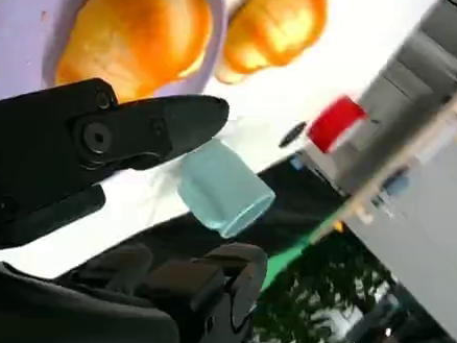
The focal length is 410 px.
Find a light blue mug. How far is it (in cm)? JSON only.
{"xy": [224, 194], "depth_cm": 45.7}
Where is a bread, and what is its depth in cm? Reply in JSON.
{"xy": [141, 31], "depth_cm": 22.1}
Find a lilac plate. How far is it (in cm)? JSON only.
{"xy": [2, 53], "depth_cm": 20.8}
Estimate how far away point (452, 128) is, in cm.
205.4
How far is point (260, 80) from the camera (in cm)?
44.8
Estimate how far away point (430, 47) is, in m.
2.114
